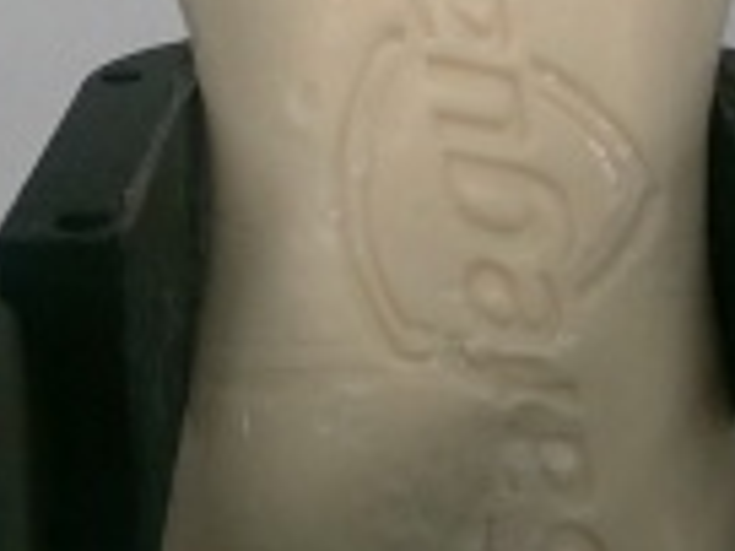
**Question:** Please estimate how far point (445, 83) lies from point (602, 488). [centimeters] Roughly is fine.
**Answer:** 3cm

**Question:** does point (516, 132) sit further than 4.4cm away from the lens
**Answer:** Yes

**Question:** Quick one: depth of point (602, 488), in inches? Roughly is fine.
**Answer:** That's 4in.

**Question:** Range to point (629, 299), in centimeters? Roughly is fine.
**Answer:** Maybe 9cm.

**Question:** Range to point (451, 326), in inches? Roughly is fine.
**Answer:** 4in.

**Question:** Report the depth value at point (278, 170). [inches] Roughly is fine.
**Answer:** Somewhere near 4in.

